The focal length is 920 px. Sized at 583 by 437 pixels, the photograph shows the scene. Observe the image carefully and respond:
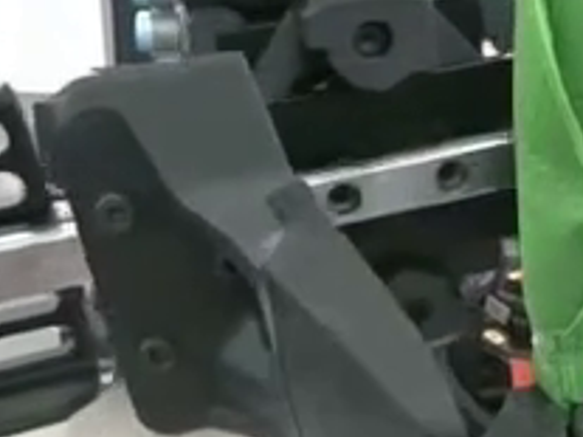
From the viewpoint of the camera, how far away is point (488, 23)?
6.57 inches

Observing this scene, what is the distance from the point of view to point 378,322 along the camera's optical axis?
0.347 ft

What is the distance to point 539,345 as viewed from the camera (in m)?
0.095

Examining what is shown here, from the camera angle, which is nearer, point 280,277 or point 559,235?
point 559,235

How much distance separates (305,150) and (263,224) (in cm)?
4.4

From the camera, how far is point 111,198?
5.36 inches

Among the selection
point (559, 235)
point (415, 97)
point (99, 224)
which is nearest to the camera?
point (559, 235)

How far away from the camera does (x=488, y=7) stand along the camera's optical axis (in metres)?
0.166

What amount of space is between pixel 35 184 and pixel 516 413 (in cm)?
9.5

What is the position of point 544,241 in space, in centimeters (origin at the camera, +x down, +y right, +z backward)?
(0.2, 2.7, -9.3)

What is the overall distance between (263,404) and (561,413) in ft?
0.163

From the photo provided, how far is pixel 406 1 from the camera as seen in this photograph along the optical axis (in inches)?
6.19

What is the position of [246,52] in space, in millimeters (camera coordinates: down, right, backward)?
(-28, -7, -161)

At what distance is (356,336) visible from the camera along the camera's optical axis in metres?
0.105

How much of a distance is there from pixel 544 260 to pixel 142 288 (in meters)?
0.067

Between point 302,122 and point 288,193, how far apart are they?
0.039 metres

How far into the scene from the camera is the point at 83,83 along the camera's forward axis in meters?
0.133

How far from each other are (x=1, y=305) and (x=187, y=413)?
4.1cm

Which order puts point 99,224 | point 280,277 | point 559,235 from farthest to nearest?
1. point 99,224
2. point 280,277
3. point 559,235

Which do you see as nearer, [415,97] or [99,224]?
[99,224]

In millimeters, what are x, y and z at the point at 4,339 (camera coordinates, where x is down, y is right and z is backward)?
(21, -48, -168)

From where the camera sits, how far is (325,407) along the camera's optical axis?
0.112 metres
